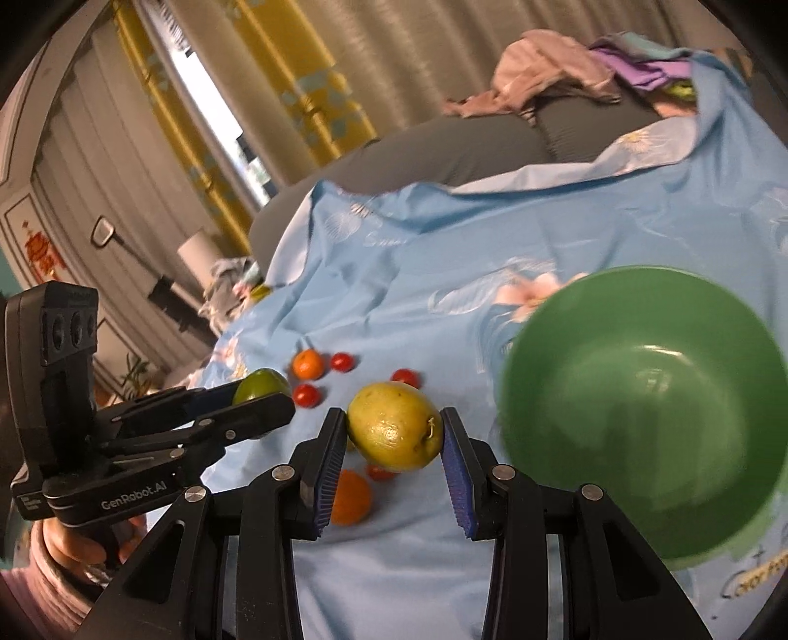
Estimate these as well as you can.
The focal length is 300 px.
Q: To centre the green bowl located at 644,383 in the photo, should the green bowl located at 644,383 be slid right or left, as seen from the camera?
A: left
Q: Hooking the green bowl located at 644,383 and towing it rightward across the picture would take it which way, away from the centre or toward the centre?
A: away from the centre
